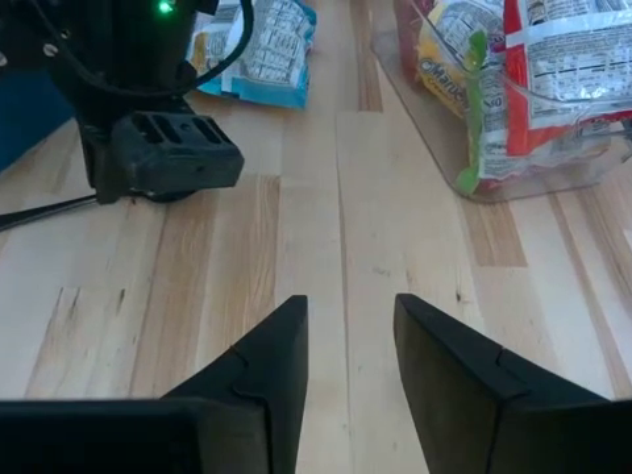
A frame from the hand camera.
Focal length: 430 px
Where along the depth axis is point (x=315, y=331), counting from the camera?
~0.262m.

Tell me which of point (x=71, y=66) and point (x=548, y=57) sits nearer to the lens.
Point (x=71, y=66).

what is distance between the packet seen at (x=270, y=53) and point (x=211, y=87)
~0.056m.

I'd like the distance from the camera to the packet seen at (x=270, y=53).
~0.350m.

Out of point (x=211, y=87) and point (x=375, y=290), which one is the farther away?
Point (x=211, y=87).

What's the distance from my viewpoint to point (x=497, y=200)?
~0.330m.

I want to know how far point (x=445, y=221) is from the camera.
~0.317m.

